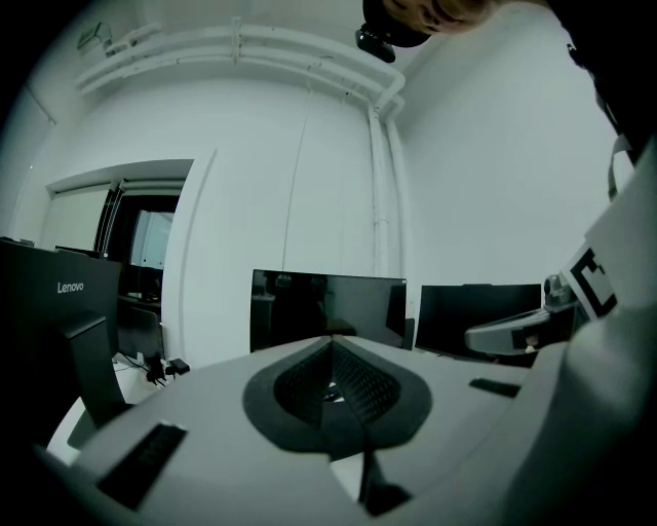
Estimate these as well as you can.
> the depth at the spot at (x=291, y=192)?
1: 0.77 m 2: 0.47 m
1: 0.77 m
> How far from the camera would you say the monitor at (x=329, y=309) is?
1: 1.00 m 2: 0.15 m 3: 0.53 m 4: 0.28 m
3: 0.53 m
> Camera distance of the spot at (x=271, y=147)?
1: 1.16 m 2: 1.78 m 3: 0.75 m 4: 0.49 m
3: 0.75 m
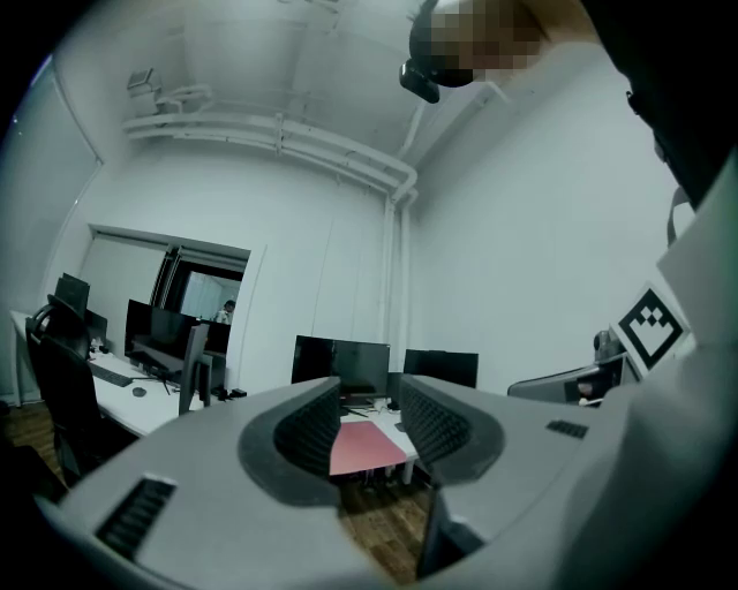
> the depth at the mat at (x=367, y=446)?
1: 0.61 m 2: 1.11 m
1: 0.61 m
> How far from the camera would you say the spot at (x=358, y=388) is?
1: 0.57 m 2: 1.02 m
2: 1.02 m
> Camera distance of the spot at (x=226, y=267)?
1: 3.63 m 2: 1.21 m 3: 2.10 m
2: 1.21 m
